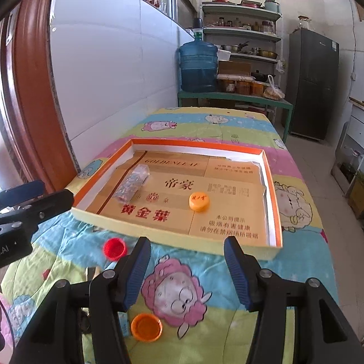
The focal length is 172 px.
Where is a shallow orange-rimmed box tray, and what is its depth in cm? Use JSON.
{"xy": [272, 196], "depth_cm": 23.5}
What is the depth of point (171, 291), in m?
0.164
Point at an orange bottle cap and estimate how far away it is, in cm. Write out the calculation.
Position in the image: (199, 202)
Opposite edges: (188, 202), (210, 202)
Span in the image = 210 − 188 = 22 px
Physical span ≈ 3.0 cm
Distance from the camera = focal length × physical span ÷ span in the image = 172 × 3.0 ÷ 22 = 23.5 cm
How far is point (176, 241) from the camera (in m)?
0.195
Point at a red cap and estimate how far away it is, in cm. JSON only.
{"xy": [115, 248], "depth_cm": 20.1}
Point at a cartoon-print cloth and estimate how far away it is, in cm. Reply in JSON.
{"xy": [218, 125], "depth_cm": 51.9}
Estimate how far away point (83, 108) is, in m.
0.323
